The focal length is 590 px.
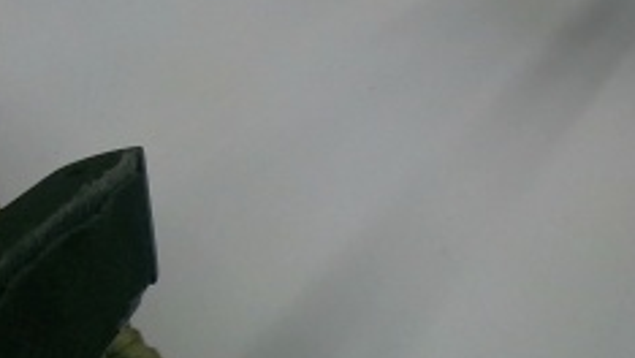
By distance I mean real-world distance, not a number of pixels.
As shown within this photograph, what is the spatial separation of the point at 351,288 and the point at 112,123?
0.138 meters

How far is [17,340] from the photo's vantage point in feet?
0.211

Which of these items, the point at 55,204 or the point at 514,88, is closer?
the point at 55,204

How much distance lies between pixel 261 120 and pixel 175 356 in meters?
0.122

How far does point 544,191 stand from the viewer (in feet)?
0.990

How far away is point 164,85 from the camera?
311 millimetres

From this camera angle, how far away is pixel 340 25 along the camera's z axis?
35.5 centimetres

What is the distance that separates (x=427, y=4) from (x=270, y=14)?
0.348 ft

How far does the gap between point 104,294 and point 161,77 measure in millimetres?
247

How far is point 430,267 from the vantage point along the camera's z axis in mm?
269

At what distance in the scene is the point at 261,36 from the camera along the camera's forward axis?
1.118ft

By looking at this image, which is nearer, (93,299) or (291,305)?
(93,299)

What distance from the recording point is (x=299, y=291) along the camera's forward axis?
255 millimetres

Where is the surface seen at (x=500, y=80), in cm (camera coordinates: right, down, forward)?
(11.2, -6.0, 34.6)

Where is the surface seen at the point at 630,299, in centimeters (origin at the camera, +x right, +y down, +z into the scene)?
(15.0, 5.8, 27.1)

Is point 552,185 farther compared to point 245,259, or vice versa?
point 552,185

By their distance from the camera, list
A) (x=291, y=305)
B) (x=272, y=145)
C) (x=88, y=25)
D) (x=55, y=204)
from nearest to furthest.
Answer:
(x=55, y=204), (x=291, y=305), (x=272, y=145), (x=88, y=25)

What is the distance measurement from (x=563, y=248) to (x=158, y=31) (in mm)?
244

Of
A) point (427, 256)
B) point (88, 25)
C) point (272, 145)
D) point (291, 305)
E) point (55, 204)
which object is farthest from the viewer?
point (88, 25)

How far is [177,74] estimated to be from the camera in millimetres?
316

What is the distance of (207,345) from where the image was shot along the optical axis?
23.8 cm

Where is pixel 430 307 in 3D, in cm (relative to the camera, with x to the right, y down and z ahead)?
(5.0, 5.6, 25.8)

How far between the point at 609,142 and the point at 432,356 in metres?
0.177
